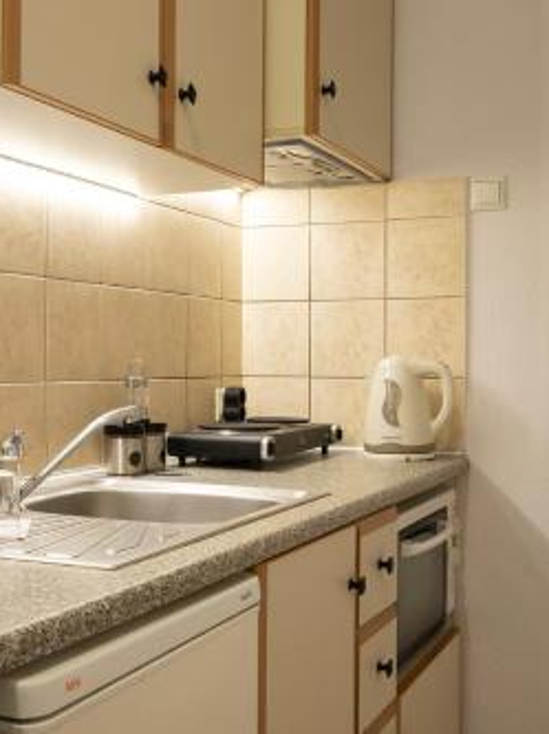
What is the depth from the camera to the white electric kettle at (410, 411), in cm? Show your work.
Edges: (408, 357), (408, 455)
Physical span across the line of sight ≈ 23.8 cm
Span in pixels = 455 − 357 = 98 px
Focal length ≈ 970 px
Depth = focal length × physical span ÷ span in pixels = 970 × 23.8 ÷ 98 = 235.6 cm
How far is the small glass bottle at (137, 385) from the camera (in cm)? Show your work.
Edges: (136, 358), (137, 420)
Physical span across the line of sight ≈ 13.9 cm
Span in pixels = √((137 − 136)² + (420 − 358)²) = 62 px
Depth = focal length × physical span ÷ span in pixels = 970 × 13.9 ÷ 62 = 217.5 cm
